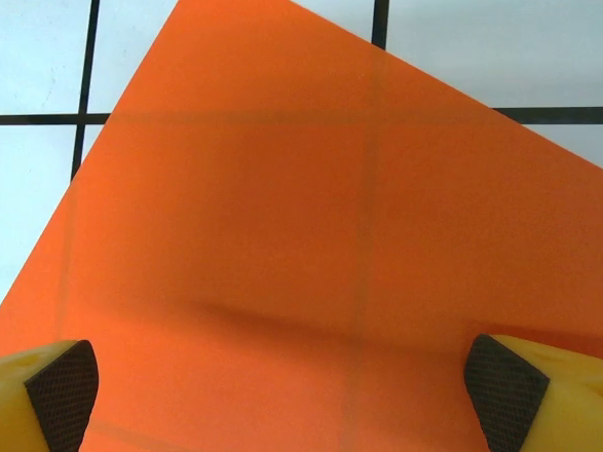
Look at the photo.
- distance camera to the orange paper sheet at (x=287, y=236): 4.4 inches
